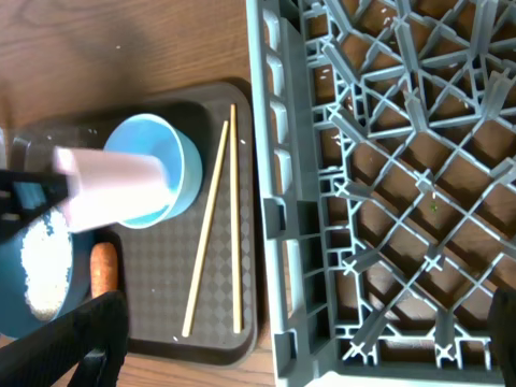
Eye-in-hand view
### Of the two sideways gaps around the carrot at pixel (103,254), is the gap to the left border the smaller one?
yes

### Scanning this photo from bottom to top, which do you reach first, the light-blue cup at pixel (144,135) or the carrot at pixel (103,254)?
the carrot

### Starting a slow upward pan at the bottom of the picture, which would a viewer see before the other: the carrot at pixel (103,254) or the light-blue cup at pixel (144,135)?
the carrot

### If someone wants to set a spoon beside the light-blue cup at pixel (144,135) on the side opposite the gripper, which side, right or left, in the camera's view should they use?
left

